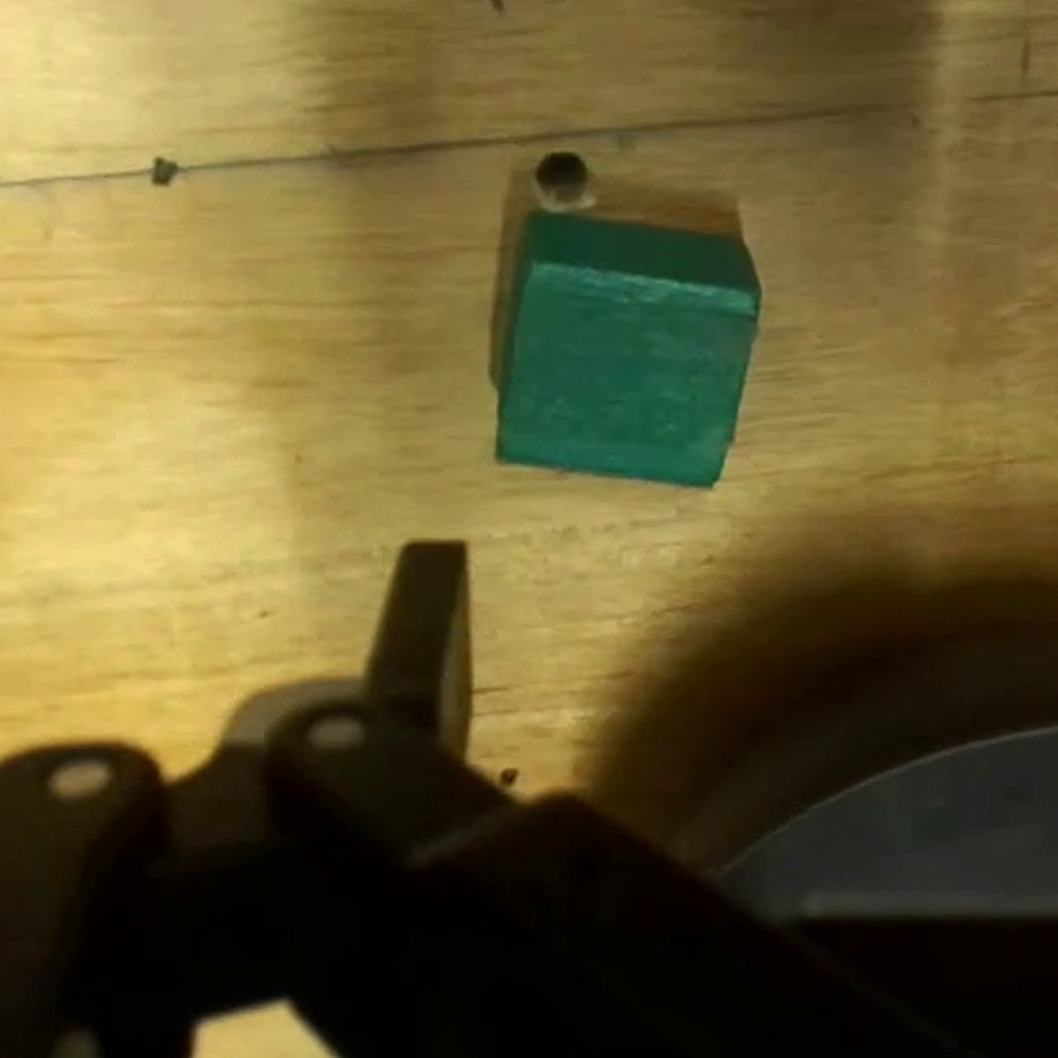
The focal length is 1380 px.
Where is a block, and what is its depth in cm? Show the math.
Pixel: (628, 361)
Opposite edges: (496, 331), (748, 365)
Span in pixels = √((748 − 496)² + (365 − 331)²) = 254 px
Real span ≈ 3.9 cm
Depth = focal length × real span / span in pixels = 1380 × 3.9 / 254 = 21.2 cm
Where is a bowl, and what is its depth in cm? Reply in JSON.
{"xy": [1011, 815], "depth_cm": 27.8}
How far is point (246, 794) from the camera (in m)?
0.11
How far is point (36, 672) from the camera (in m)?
0.28
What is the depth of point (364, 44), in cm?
22.5
